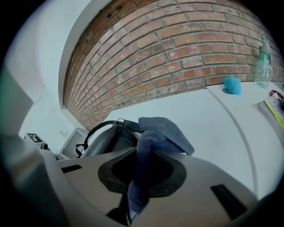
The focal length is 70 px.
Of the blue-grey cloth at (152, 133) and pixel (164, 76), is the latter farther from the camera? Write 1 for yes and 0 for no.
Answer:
1
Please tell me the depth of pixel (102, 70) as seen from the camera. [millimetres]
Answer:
Depth: 398 millimetres.
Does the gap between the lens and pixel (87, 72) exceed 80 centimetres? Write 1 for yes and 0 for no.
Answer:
0
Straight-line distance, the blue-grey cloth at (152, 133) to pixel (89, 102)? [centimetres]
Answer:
About 92.6 centimetres, straight-line.
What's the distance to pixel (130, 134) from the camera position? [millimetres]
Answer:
Depth: 135 millimetres.
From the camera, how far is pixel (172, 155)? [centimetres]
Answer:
The camera is 7.2 centimetres from pixel (172, 155).
